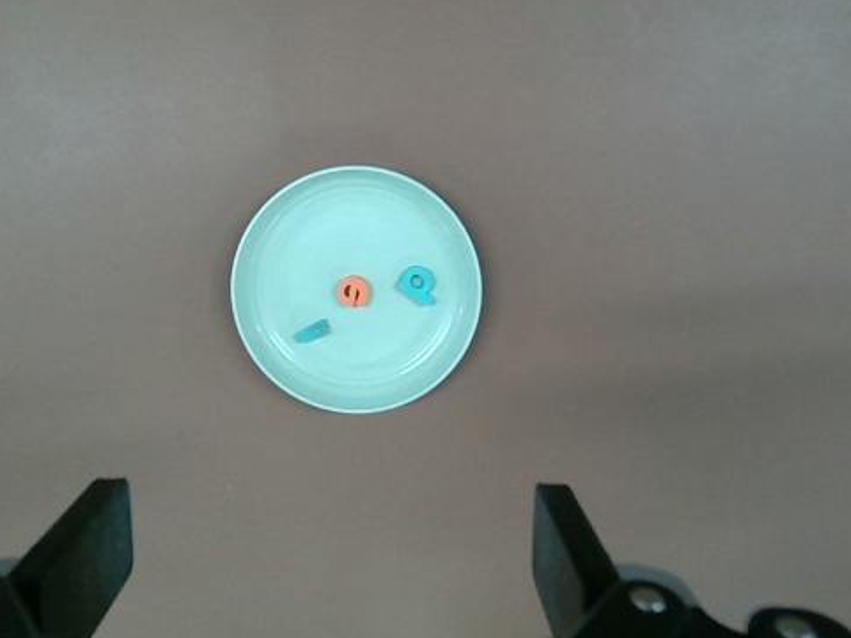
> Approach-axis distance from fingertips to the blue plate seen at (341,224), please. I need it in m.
0.40
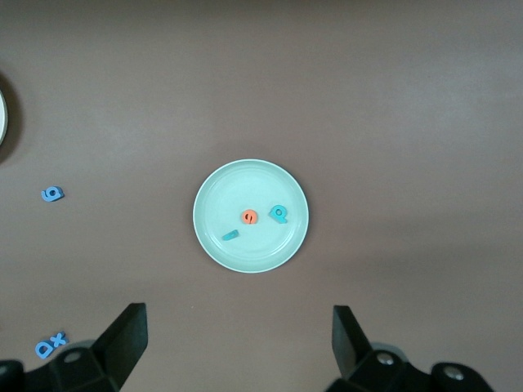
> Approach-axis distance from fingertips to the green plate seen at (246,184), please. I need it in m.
0.40
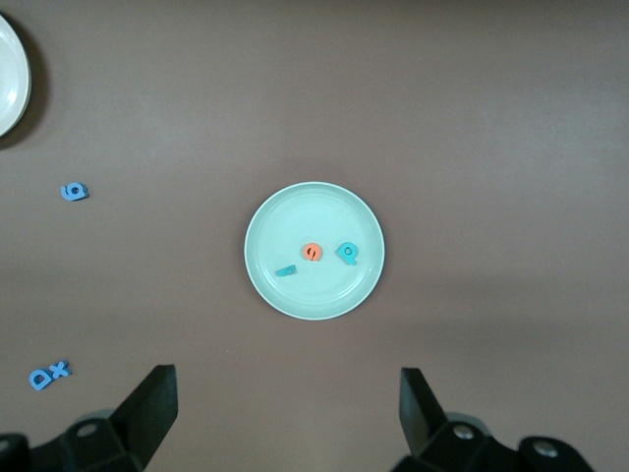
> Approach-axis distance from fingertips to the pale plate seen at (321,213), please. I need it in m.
0.40
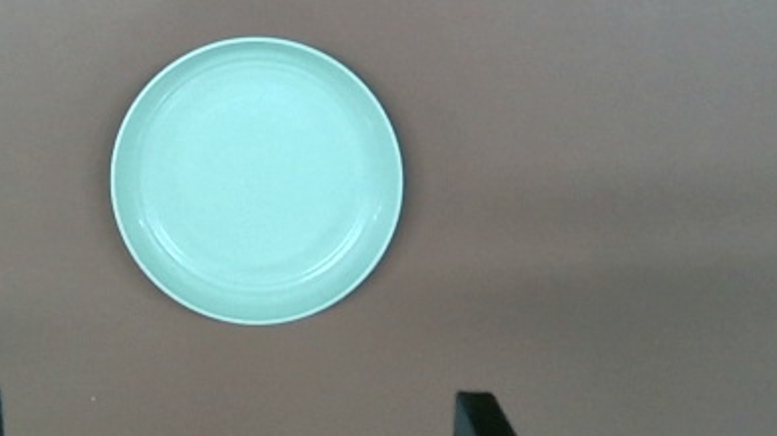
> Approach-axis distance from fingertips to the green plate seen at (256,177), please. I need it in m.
0.38
